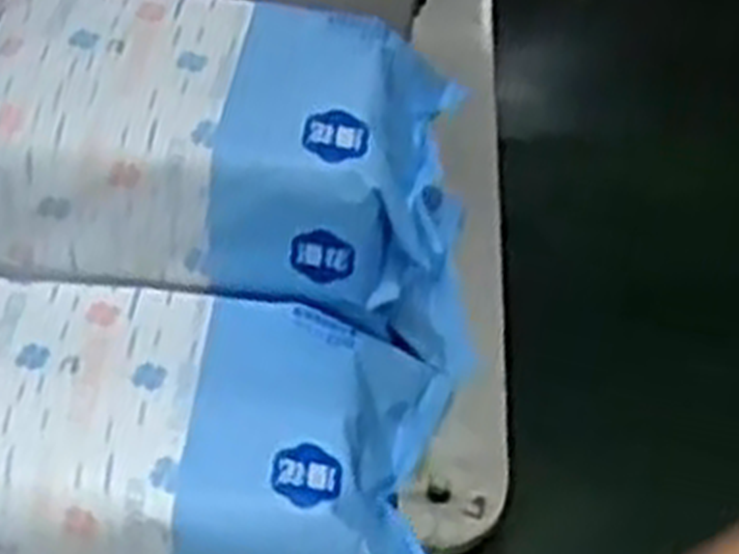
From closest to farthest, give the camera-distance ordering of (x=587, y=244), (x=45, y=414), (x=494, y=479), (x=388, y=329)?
(x=45, y=414) → (x=388, y=329) → (x=494, y=479) → (x=587, y=244)

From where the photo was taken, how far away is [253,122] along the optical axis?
46.0 cm

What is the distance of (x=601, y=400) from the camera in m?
1.899

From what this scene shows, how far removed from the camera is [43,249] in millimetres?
484

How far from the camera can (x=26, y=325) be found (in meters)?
0.466

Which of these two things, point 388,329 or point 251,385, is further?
point 388,329

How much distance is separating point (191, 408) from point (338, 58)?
125mm

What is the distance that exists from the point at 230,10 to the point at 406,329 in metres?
0.125

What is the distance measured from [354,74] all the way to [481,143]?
1.420 m

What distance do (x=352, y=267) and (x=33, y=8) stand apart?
0.141m

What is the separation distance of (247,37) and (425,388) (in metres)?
0.132

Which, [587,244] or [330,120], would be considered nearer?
[330,120]

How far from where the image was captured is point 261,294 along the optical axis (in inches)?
19.06

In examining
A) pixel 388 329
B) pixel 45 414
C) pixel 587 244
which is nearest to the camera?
pixel 45 414

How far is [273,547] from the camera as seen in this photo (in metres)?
0.429

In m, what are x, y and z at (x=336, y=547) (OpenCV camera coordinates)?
(-0.010, 0.077, 0.427)

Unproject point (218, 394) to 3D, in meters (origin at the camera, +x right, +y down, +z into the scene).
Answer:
(-0.046, 0.036, 0.451)

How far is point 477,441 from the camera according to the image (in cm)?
166.8

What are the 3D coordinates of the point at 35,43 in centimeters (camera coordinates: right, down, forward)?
(-11.1, -7.7, 47.5)

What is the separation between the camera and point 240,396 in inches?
17.79

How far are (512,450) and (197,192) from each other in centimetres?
129.4

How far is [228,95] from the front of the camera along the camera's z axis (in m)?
0.467

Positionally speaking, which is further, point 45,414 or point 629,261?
point 629,261
